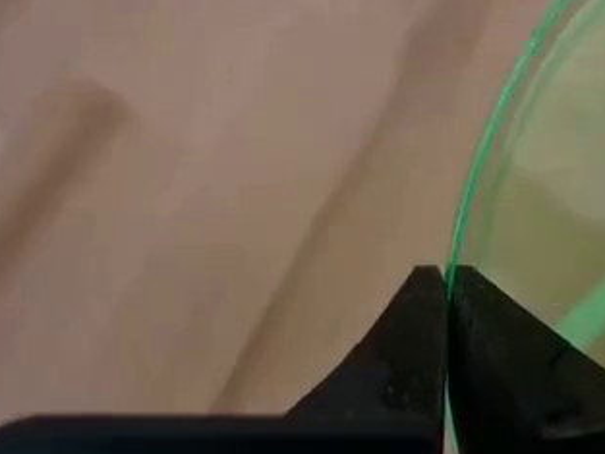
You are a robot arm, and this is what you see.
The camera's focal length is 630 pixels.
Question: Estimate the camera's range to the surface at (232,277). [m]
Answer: It's 0.212 meters away.

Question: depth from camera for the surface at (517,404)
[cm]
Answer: Estimated at 6.3 centimeters.

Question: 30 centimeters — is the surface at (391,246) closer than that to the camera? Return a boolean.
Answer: true

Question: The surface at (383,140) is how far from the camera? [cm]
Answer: About 22.8 centimeters from the camera.

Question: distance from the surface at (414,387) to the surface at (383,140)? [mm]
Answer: The distance is about 172 millimeters.

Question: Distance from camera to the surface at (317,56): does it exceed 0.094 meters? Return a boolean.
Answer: true

